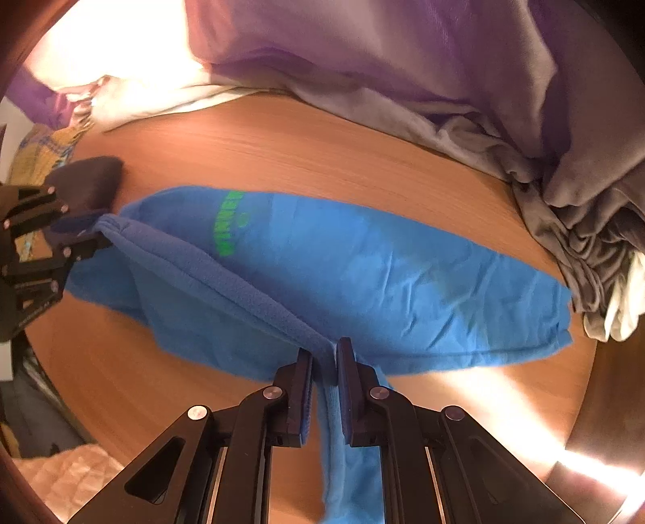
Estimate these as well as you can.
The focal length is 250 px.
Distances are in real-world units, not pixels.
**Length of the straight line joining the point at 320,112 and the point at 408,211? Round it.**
approximately 18 cm

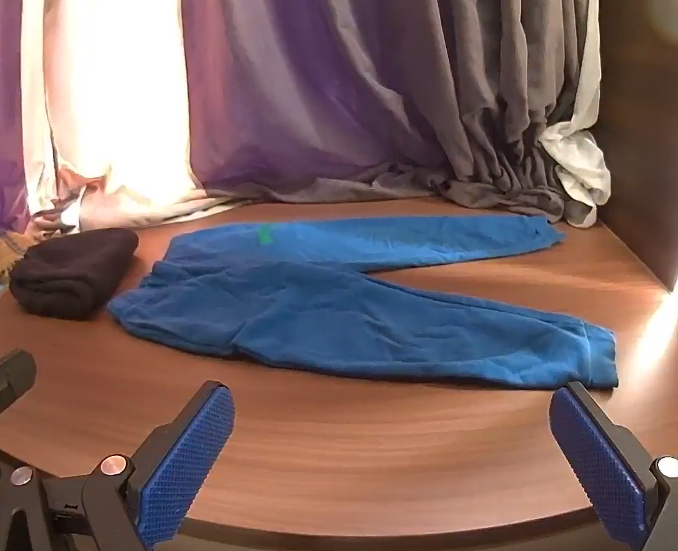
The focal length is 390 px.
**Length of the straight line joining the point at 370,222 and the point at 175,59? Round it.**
approximately 51 cm

